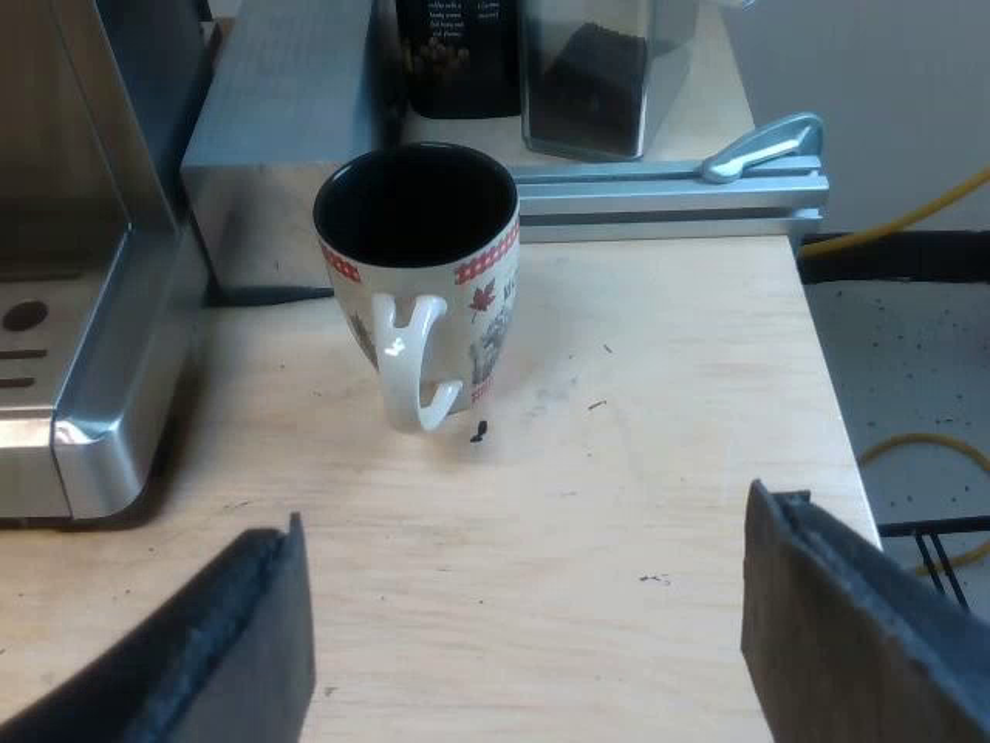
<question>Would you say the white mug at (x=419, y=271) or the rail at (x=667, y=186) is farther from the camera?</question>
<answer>the rail</answer>
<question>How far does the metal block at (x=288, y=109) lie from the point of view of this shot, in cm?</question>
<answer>roughly 45.8 centimeters</answer>
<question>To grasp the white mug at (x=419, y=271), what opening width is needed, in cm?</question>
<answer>roughly 7.3 centimeters</answer>
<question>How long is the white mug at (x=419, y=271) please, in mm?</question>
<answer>roughly 120 millimeters</answer>
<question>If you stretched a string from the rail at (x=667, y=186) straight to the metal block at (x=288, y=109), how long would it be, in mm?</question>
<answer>roughly 196 millimeters</answer>
